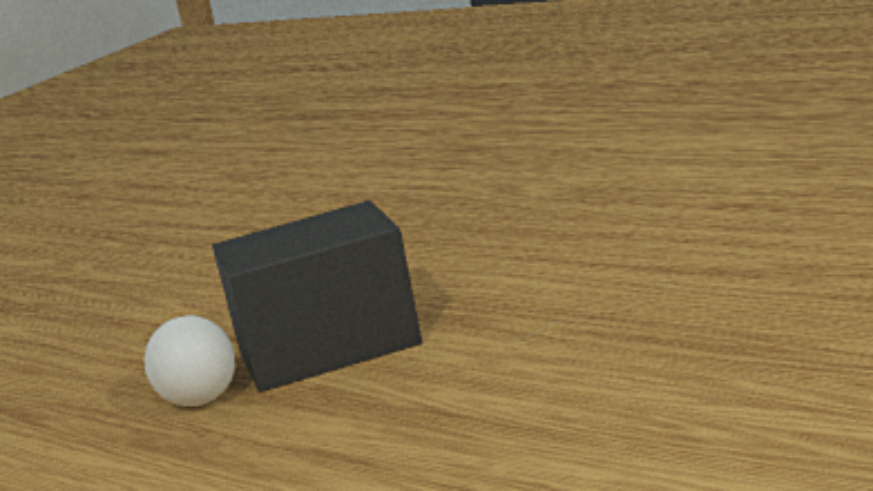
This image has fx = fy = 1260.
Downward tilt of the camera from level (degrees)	21
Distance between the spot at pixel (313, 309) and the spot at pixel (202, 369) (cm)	6.0
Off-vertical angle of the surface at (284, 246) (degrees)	89
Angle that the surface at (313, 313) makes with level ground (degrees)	90
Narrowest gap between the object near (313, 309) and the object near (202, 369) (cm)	0.6
